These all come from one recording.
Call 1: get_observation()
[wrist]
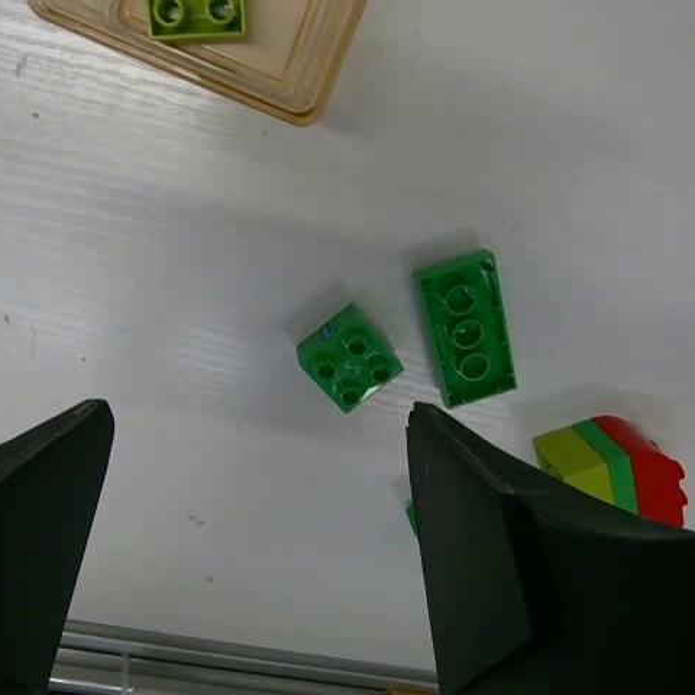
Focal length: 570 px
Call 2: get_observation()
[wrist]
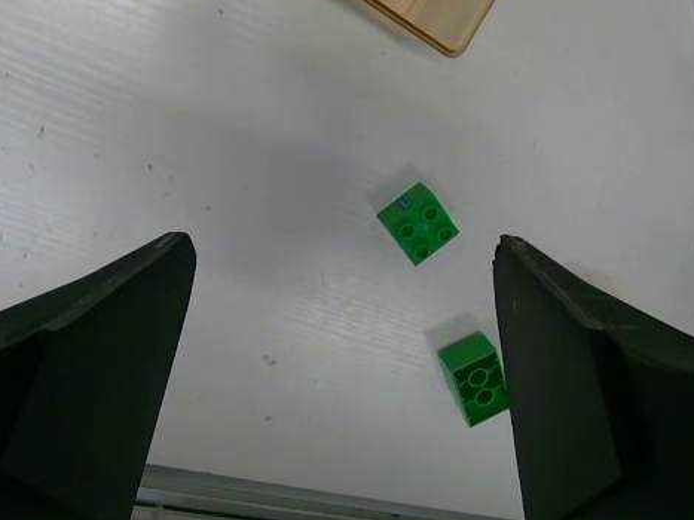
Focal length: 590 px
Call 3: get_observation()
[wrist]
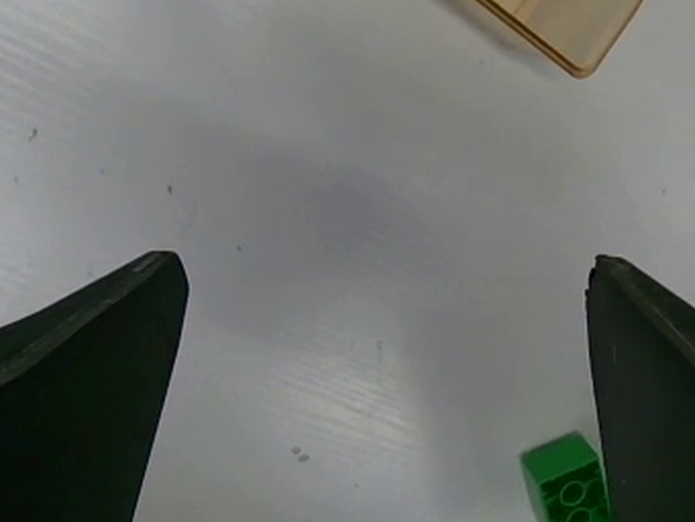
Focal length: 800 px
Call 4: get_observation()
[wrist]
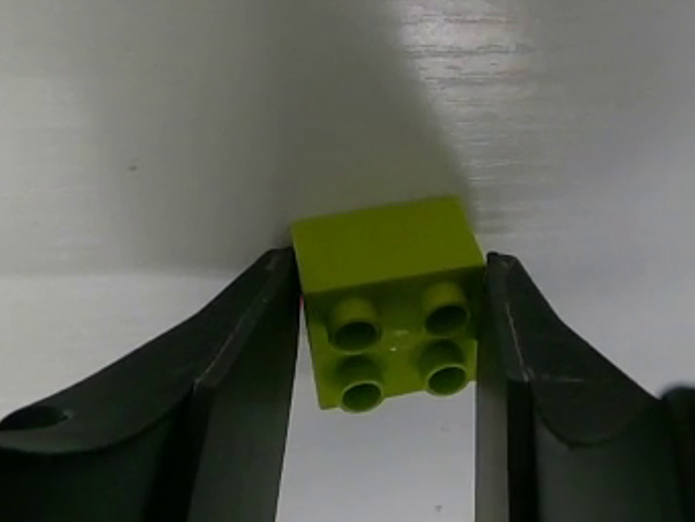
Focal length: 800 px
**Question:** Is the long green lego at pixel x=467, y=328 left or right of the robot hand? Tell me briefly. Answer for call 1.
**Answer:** Right!

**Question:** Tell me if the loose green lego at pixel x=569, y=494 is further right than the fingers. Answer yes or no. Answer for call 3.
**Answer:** Yes.

